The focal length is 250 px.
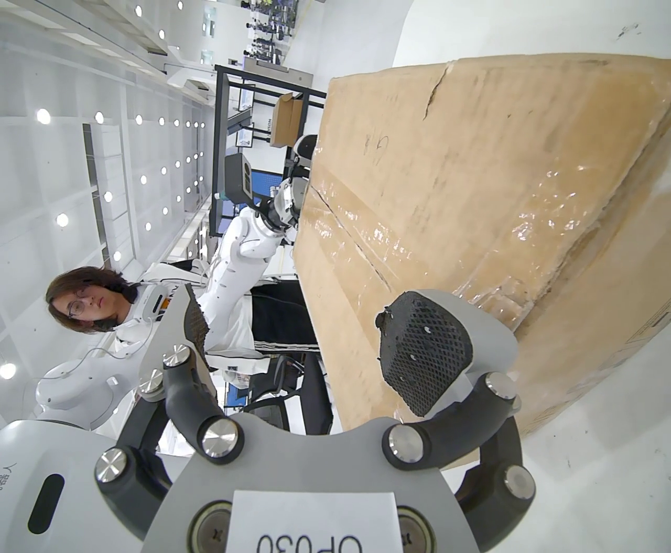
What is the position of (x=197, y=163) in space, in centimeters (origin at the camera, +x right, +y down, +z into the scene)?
(-245.3, -208.5, 500.6)

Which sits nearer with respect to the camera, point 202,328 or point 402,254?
point 202,328

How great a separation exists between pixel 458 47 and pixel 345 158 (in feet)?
0.860

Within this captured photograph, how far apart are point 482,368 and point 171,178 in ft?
19.082

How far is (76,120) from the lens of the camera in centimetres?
275.7

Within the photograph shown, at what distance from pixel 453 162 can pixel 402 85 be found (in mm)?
72

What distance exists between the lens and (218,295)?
613mm

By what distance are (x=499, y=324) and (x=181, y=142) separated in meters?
5.948

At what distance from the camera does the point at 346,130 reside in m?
0.219

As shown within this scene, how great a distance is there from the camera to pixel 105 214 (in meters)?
3.447

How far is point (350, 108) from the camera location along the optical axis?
0.704 feet

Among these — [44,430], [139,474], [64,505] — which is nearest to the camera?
[139,474]

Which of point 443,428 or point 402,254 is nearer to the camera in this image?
point 443,428

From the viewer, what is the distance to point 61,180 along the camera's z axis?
2.683 metres

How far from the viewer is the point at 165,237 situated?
472.0cm

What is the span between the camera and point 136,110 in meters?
3.761

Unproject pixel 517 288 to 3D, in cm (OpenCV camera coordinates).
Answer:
(6.0, 0.6, 7.3)

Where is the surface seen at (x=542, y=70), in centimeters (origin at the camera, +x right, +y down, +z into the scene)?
(6.5, -5.8, 6.6)

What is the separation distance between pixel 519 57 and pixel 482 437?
11.3 centimetres

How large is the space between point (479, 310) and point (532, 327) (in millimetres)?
15

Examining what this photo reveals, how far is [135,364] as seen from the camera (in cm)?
54.5

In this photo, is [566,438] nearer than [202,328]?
No

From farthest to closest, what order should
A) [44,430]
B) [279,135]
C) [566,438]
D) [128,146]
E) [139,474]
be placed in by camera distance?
[128,146] > [279,135] > [44,430] > [566,438] > [139,474]
